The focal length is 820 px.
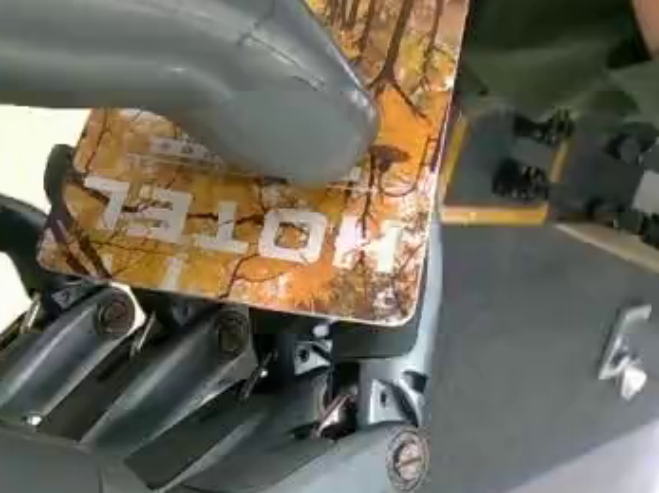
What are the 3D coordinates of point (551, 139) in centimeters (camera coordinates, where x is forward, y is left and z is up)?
(216.5, -59.0, 28.3)

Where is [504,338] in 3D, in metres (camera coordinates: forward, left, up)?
(2.685, -0.579, -0.306)

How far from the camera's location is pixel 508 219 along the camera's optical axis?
2.380 m

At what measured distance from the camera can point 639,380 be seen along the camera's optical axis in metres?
3.758

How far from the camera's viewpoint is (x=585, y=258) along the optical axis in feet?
9.554

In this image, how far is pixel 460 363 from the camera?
8.247ft

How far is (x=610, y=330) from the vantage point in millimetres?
3352

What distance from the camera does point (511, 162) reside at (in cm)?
213.0

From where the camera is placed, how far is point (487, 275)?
8.003 ft

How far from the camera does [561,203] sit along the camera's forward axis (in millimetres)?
2418

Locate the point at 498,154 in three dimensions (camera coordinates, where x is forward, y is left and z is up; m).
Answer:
(2.167, -0.448, 0.242)

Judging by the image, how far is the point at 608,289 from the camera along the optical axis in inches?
125.44
